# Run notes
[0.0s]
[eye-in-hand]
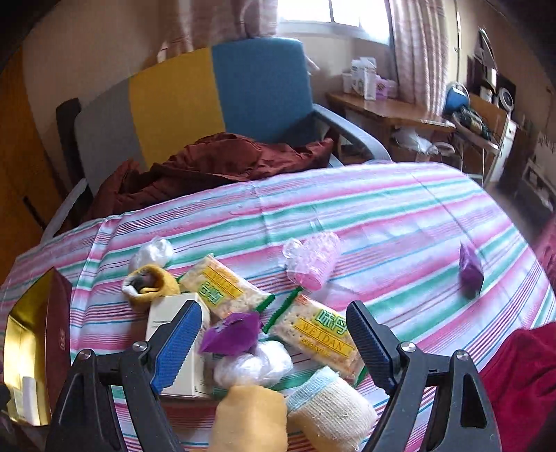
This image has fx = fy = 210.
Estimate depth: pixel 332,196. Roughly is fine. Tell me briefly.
Somewhere near 14 in.
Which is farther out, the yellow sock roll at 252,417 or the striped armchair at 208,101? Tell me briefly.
The striped armchair is further.
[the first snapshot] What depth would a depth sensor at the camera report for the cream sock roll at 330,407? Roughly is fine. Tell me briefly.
5 in or so.
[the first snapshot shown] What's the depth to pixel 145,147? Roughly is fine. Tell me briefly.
Pixel 145,147 sits about 29 in away.
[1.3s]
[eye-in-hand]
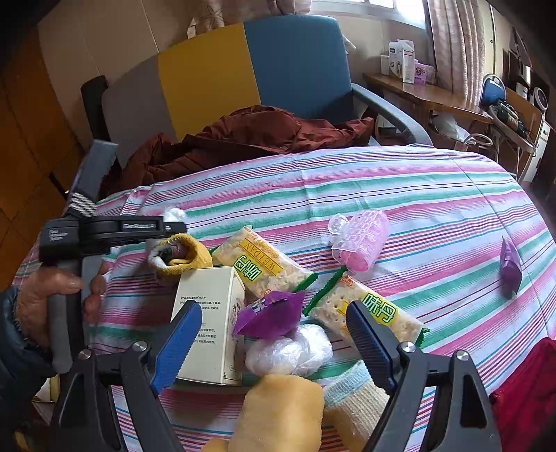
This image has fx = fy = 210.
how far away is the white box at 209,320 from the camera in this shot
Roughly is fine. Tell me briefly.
About 6 in from the camera.
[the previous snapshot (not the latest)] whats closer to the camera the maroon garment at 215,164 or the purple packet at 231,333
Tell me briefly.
It's the purple packet.
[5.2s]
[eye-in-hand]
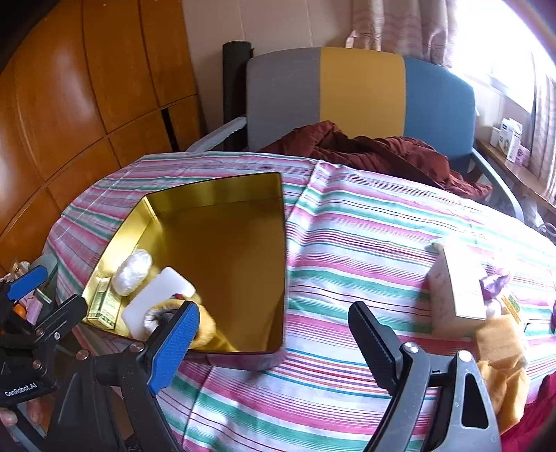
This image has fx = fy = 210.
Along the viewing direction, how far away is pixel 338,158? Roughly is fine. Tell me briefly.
Pixel 338,158 sits about 20 in away.
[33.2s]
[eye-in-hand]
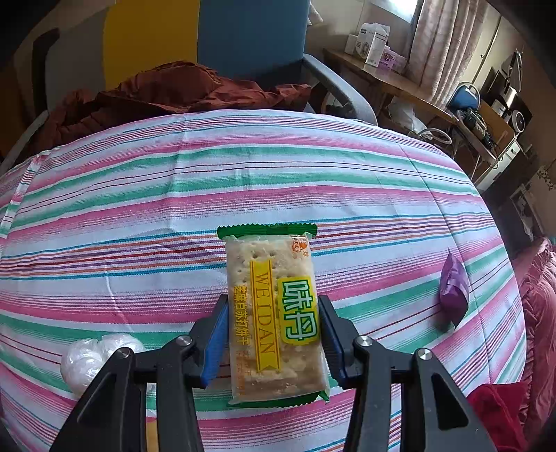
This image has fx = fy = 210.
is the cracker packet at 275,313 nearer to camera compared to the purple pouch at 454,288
yep
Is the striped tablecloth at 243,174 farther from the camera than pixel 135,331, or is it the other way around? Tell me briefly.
That would be the striped tablecloth at 243,174.
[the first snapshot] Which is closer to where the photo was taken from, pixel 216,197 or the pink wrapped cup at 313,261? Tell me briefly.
That's the pink wrapped cup at 313,261.
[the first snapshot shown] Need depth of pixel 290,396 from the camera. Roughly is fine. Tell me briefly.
5 in, roughly.
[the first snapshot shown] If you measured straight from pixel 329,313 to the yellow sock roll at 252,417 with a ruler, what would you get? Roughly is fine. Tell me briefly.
5 in
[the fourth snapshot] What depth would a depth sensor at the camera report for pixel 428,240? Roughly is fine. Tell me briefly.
It's roughly 8 in from the lens.
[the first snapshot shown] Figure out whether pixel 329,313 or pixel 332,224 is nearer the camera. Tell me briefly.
Closer: pixel 329,313
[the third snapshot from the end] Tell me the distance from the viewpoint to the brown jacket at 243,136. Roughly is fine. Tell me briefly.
About 17 in.
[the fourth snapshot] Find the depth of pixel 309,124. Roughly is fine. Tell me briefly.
It's roughly 11 in from the lens.
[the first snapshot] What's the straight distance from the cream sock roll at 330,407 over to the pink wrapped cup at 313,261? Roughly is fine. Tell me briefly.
About 6 in apart.
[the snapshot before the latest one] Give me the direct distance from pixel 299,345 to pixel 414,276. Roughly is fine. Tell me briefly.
It comes to 7 in.
